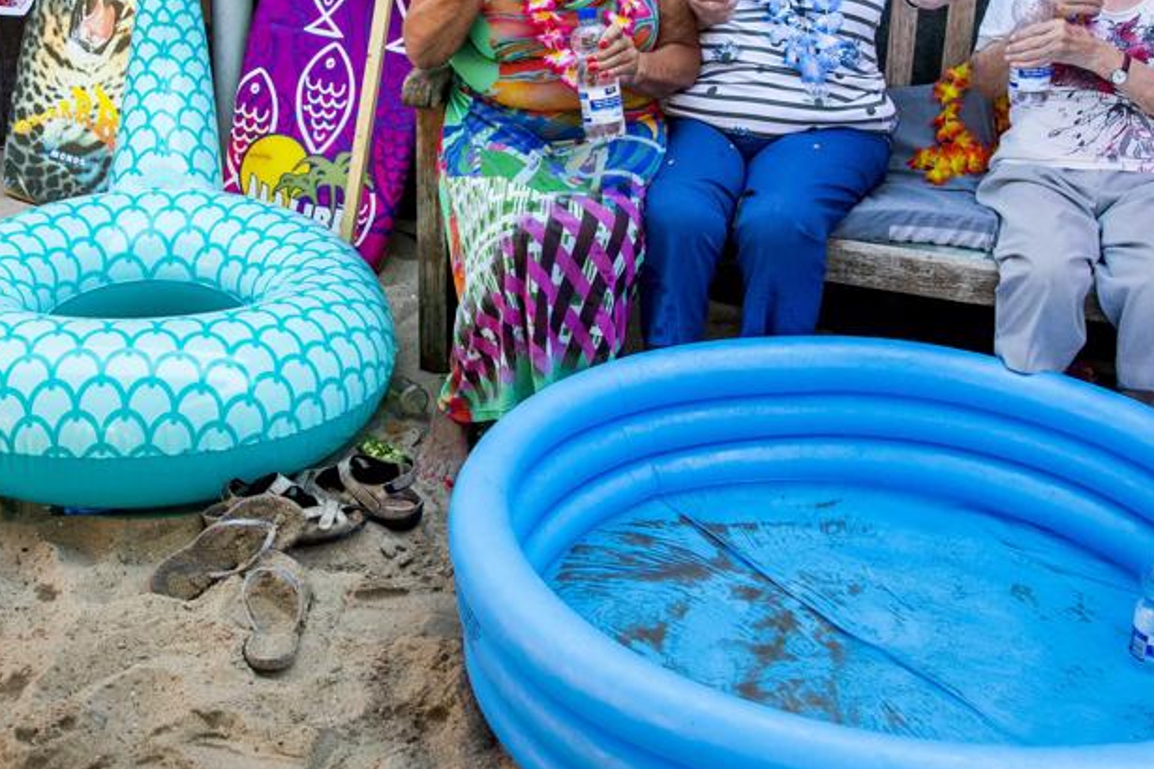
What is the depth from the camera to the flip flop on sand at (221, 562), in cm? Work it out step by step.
Edges: (151, 590), (272, 523)
Real span parallel to the image plane ~ 27.0 cm
Apparent span = sqrt((272 - 151)**2 + (590 - 523)**2) = 138 px
Focal length ~ 1720 px
Depth = focal length * real span / apparent span = 1720 * 27.0 / 138 = 336.5 cm
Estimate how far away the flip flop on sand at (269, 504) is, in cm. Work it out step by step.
Edges: (224, 490), (361, 528)
Real span parallel to the image plane ~ 28.8 cm
Apparent span = sqrt((361 - 224)**2 + (528 - 490)**2) = 142 px
Depth = focal length * real span / apparent span = 1720 * 28.8 / 142 = 348.8 cm
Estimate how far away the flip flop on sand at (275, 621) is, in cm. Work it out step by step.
Edges: (275, 552), (275, 675)
Real span parallel to the image plane ~ 22.6 cm
Apparent span = 675 - 552 = 123 px
Depth = focal length * real span / apparent span = 1720 * 22.6 / 123 = 316.0 cm
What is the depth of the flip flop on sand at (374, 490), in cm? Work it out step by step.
Edges: (315, 472), (424, 514)
Real span parallel to the image plane ~ 24.3 cm
Apparent span = sqrt((424 - 315)**2 + (514 - 472)**2) = 117 px
Depth = focal length * real span / apparent span = 1720 * 24.3 / 117 = 357.2 cm
